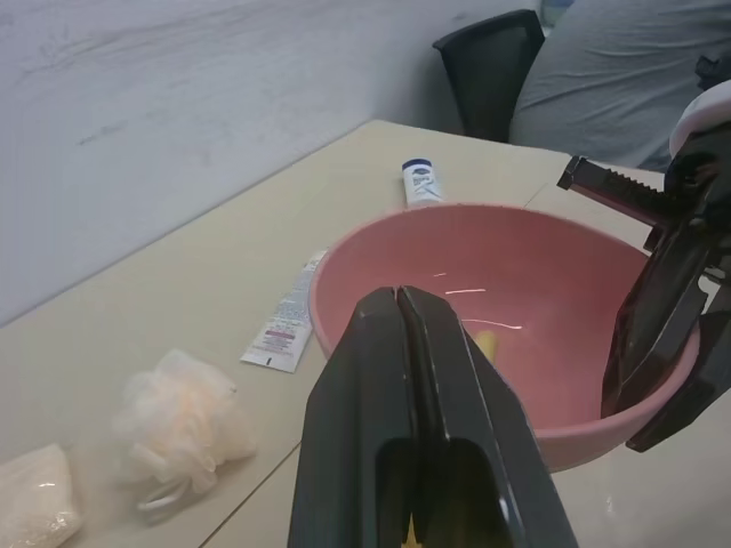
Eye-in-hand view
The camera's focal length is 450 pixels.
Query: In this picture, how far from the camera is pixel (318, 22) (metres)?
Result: It's 0.777 metres away.
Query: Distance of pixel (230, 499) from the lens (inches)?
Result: Close to 12.6 inches.
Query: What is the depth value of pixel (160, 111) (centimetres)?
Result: It's roughly 61.4 centimetres from the lens.
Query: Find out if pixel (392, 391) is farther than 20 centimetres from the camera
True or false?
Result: False.
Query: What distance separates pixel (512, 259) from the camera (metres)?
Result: It's about 0.221 metres away.
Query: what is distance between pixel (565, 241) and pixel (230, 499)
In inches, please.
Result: Just about 11.1 inches.
